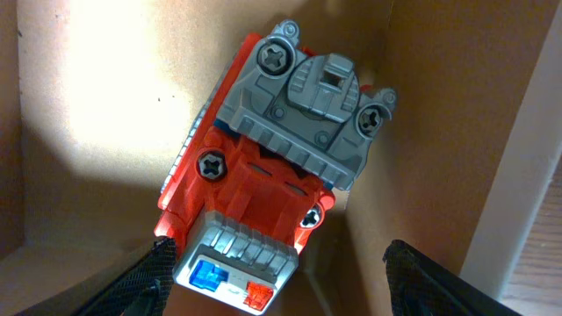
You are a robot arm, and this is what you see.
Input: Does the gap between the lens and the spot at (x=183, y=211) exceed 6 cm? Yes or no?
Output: Yes
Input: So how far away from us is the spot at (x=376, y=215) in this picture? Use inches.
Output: Roughly 5.3 in.
